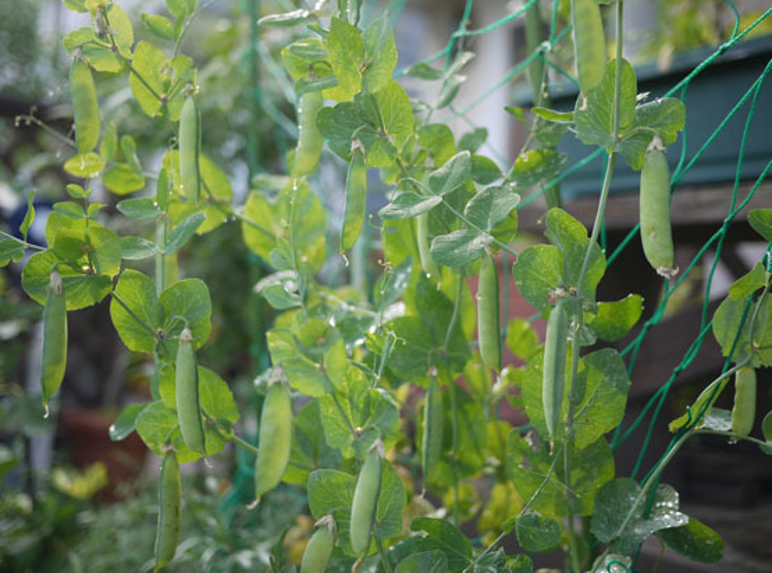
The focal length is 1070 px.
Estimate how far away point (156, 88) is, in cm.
66.7
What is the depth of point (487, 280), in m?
0.596
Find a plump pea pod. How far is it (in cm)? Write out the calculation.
Pixel: (53, 338)
Endpoints: (46, 415), (57, 271)
Size in pixels = √((57 - 46)² + (415 - 271)²) = 144 px
Actual size ≈ 7.8 cm
Depth = focal length × actual size / size in pixels = 1070 × 7.8 / 144 = 58.0 cm
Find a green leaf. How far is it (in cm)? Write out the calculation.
Pixel: (602, 107)
Endpoints: (586, 143), (629, 63)
Size in pixels = √((629 - 586)² + (143 - 63)²) = 91 px
Actual size ≈ 4.8 cm
Depth = focal length × actual size / size in pixels = 1070 × 4.8 / 91 = 56.4 cm
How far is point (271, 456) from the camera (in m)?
0.601
